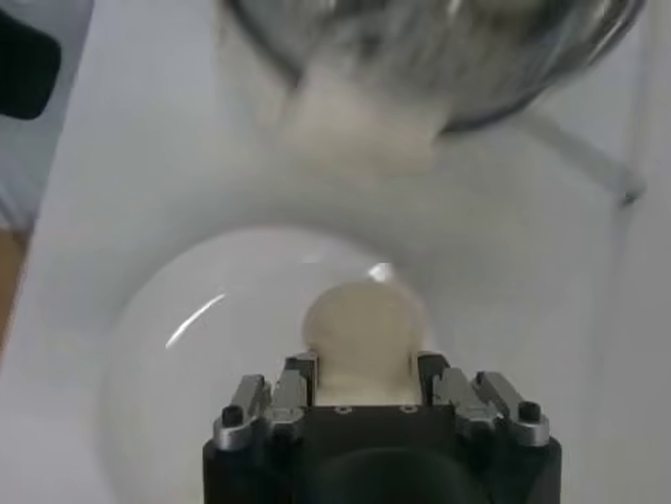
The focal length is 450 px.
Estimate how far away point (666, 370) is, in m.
0.497
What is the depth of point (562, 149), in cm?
48.3
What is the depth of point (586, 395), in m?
0.483
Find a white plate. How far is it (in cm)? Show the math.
Position in the image: (208, 329)
Endpoints: (103, 460), (330, 236)
Size in pixels = √((330 - 103)² + (460 - 236)²) = 319 px
True size ≈ 27.3 cm
Depth = focal length × true size / size in pixels = 450 × 27.3 / 319 = 38.5 cm
